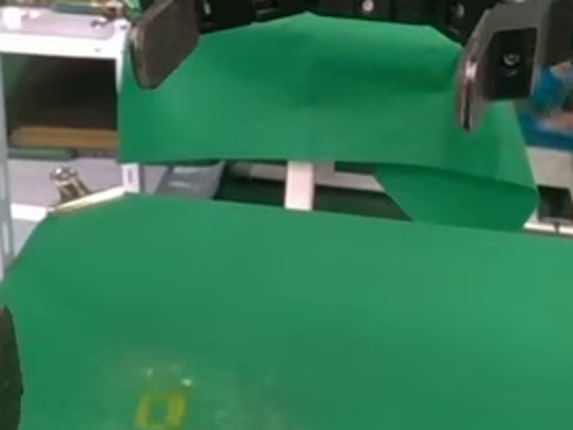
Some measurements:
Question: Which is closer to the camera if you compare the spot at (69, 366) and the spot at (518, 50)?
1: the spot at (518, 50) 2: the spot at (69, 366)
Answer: 1

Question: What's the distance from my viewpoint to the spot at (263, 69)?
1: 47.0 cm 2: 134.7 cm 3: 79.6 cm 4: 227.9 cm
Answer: 2

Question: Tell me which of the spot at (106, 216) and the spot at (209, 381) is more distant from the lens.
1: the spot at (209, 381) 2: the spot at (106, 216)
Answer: 2

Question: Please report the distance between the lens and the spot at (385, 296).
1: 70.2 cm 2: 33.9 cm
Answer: 1

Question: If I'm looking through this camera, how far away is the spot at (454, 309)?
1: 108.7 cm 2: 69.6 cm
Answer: 2

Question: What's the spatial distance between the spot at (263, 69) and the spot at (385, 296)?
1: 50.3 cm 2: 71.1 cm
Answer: 2

